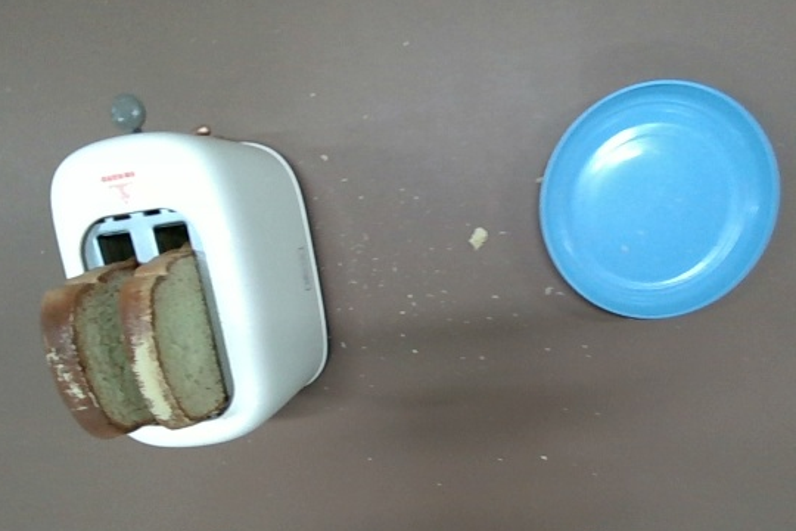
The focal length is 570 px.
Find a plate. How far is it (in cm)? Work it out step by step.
Location: (659, 191)
Edges: (572, 286), (746, 112)
Apparent size = √((746 - 572)² + (286 - 112)²) = 246 px
Real size ≈ 19.9 cm
Distance = focal length · real size / apparent size = 570 · 19.9 / 246 = 46.1 cm
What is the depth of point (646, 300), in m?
0.51
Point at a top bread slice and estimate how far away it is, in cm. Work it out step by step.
Location: (165, 316)
Edges: (151, 261), (189, 423)
Apparent size = √((189 - 151)² + (423 - 261)²) = 166 px
Real size ≈ 10.3 cm
Distance = focal length · real size / apparent size = 570 · 10.3 / 166 = 35.4 cm
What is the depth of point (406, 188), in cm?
52.0
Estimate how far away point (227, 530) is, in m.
0.61
